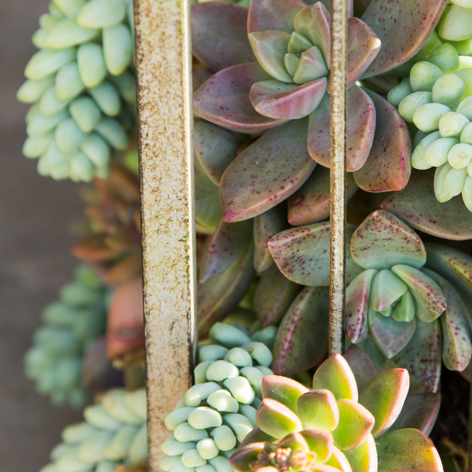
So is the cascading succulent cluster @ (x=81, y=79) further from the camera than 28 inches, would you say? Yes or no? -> No
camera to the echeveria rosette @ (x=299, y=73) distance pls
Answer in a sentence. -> Along the camera's viewing axis, the echeveria rosette @ (x=299, y=73) is 18.9 inches out.
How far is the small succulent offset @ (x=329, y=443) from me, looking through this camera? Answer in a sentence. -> The camera is separated from the small succulent offset @ (x=329, y=443) by 17.4 inches.
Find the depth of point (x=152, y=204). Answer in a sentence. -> From where the picture was taken, point (x=152, y=204) is about 19.3 inches away.
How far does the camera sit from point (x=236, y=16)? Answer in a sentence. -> Seen from the camera, point (x=236, y=16) lies at a depth of 20.2 inches.
